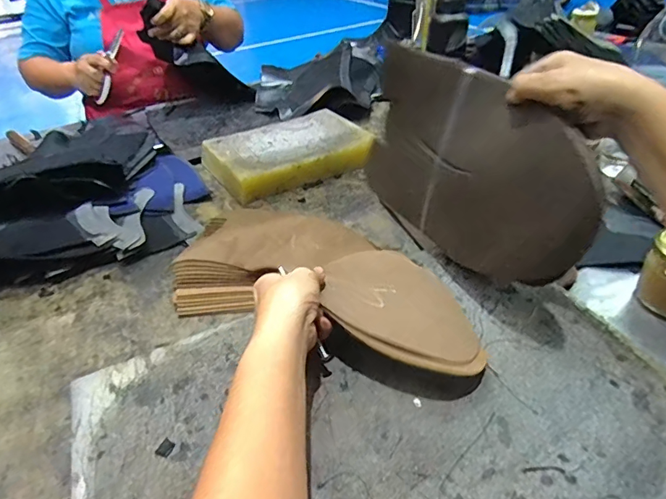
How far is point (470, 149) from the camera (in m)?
0.42
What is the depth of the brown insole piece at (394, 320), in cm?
42.8
